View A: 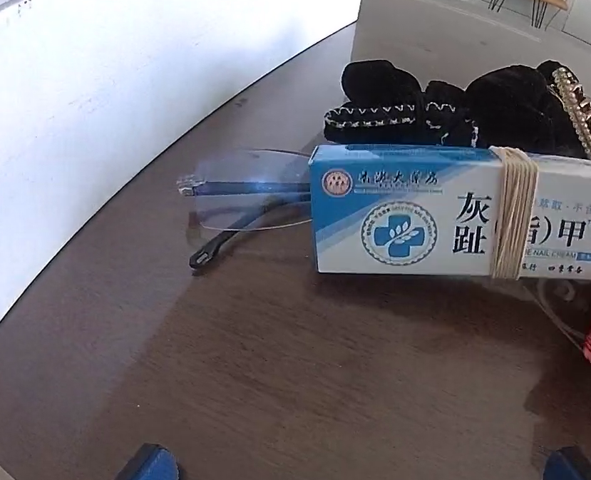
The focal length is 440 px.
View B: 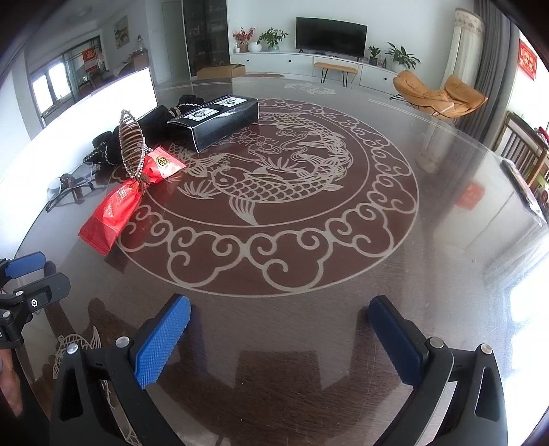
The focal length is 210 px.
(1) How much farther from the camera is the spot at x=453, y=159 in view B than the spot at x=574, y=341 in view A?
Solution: 8.7 cm
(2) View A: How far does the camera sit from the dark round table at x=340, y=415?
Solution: 12.4 cm
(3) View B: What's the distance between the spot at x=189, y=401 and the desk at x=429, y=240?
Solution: 20.0 cm
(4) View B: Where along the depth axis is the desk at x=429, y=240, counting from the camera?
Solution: 14.1 cm
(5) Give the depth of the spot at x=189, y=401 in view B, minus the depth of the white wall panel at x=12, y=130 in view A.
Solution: -4.4 cm
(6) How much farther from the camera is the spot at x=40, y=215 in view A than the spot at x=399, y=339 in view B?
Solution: 7.9 cm
